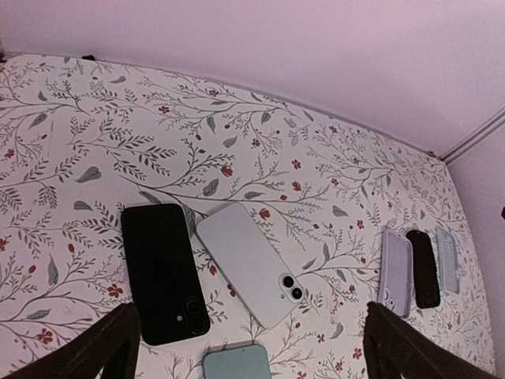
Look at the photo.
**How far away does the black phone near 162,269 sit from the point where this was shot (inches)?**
Close to 10.0 in.

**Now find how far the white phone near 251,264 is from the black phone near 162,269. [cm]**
Roughly 10.0 cm.

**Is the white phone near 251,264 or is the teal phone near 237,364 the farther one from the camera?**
I'd go with the white phone.

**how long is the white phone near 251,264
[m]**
Maybe 0.145 m.

